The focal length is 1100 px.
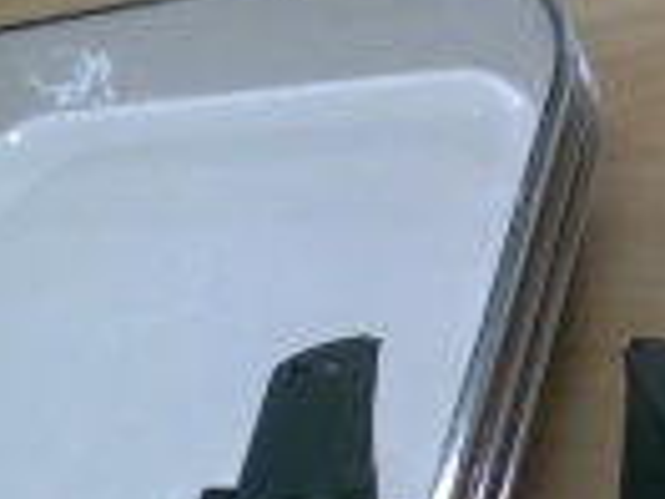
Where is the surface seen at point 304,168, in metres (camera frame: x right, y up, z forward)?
(-0.005, 0.014, 0.199)

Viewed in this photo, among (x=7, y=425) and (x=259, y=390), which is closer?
(x=259, y=390)

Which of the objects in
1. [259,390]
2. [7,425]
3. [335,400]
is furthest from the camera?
[7,425]

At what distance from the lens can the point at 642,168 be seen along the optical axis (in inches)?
6.64

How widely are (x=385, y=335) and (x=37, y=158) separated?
10.7 centimetres

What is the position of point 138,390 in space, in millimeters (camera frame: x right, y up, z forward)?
(-33, -24, 188)

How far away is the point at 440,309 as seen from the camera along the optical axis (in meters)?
0.166

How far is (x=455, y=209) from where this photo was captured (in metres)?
0.176

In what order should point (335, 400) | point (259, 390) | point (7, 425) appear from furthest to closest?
point (7, 425)
point (259, 390)
point (335, 400)

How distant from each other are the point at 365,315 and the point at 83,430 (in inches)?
2.14

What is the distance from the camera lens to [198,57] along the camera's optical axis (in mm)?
217

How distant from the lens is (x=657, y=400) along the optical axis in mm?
87

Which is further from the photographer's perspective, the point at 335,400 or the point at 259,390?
the point at 259,390

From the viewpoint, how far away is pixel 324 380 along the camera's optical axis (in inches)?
3.70

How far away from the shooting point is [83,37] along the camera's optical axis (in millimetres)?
224

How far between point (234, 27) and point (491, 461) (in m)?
0.107

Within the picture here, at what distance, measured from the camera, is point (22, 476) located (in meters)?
0.190

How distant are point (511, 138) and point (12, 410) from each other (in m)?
0.101

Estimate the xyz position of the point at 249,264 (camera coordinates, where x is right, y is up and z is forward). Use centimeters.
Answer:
(-1.4, -0.3, 19.3)

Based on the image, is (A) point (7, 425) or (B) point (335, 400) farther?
(A) point (7, 425)

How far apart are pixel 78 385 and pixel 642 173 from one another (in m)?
0.103

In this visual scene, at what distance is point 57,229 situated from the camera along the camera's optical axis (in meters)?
0.226
